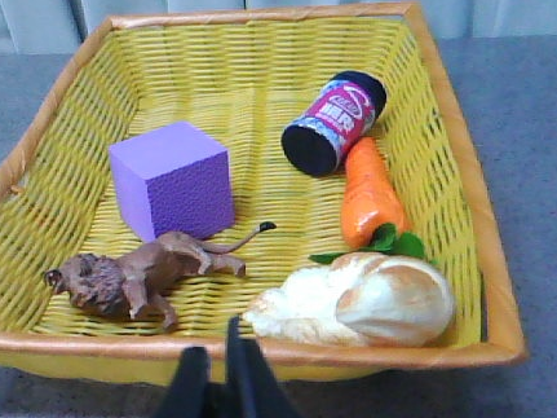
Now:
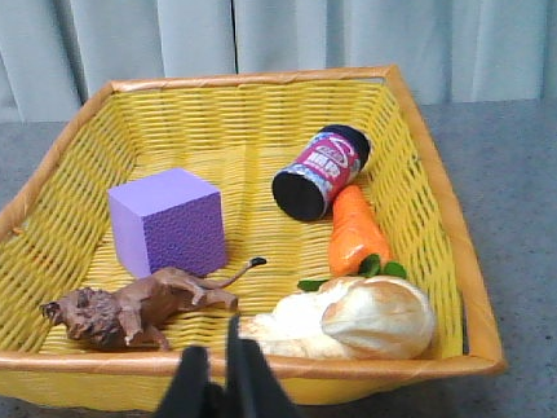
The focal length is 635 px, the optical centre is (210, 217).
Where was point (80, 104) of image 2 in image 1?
[78, 36]
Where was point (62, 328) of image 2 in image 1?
[65, 295]
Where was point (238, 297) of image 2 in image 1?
[246, 261]
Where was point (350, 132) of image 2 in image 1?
[366, 80]
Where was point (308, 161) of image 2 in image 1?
[320, 113]
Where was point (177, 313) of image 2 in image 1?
[183, 279]
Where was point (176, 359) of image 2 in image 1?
[180, 345]
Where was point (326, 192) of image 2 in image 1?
[338, 147]
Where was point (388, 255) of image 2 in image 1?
[403, 222]
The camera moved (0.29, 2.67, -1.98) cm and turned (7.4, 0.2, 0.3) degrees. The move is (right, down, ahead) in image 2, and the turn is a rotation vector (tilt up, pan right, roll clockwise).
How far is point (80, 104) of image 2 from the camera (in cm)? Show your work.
Same point in image 1: (78, 36)
Lens distortion: small
Corrected for the turn = (78, 36) rotated by (-7.4, -0.2, -0.3) degrees = (79, 123)
Disparity in y = 123 − 104 = 19 px
Pixels from centre = 123 − 217 = -94 px
Depth = (focal length × move down − pixels from centre × move ahead) / disparity = (635 × 2.67 − (-94) × (-1.98)) / 19 = (1695.45 − 186.12) / 19 = 1509.33 / 19 = 79.4 cm
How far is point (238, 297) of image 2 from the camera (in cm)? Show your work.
Same point in image 1: (246, 261)
Lens distortion: small
Corrected for the turn = (246, 261) rotated by (-7.4, -0.2, -0.3) degrees = (245, 344)
Disparity in y = 344 − 297 = 47 px
Pixels from centre = 344 − 217 = 127 px
Depth = (focal length × move down − pixels from centre × move ahead) / disparity = (635 × 2.67 − 127 × (-1.98)) / 47 = (1695.45 − (-251.46)) / 47 = 1946.91 / 47 = 41.4 cm
